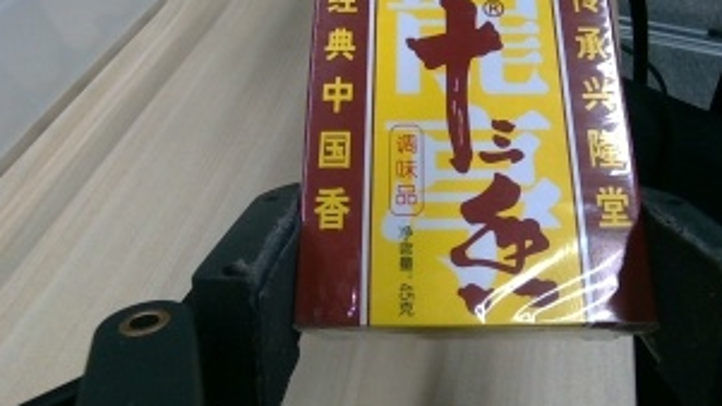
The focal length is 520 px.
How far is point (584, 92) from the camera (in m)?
0.09
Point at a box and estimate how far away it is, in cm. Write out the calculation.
Location: (471, 190)
Edge pixels: (310, 115), (624, 115)
Size in the image = 624 - 310 = 314 px
Actual size ~ 5.1 cm
Depth = focal length * actual size / size in the image = 520 * 5.1 / 314 = 8.4 cm
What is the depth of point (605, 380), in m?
0.16
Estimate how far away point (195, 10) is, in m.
0.26
